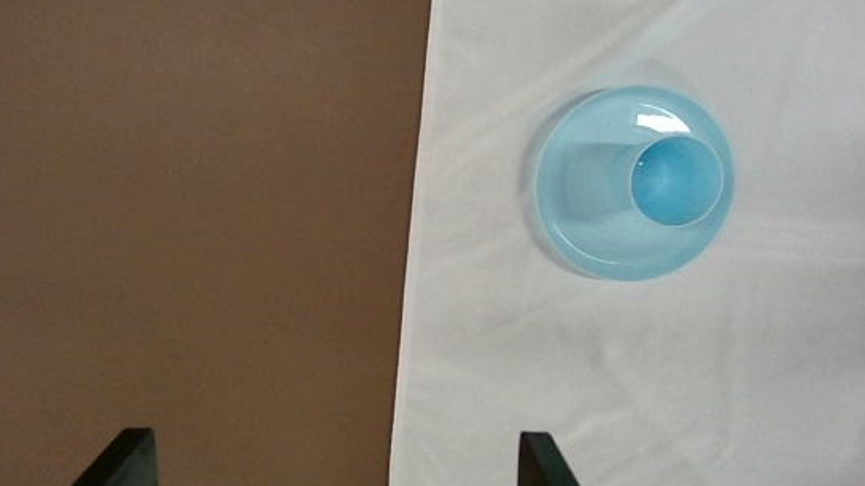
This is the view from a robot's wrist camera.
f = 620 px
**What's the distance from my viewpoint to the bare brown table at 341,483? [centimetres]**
66.0

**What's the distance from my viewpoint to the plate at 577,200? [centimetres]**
59.1

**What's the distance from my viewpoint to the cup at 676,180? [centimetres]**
55.2

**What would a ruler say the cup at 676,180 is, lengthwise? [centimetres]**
13.7

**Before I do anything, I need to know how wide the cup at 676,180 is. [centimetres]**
6.7

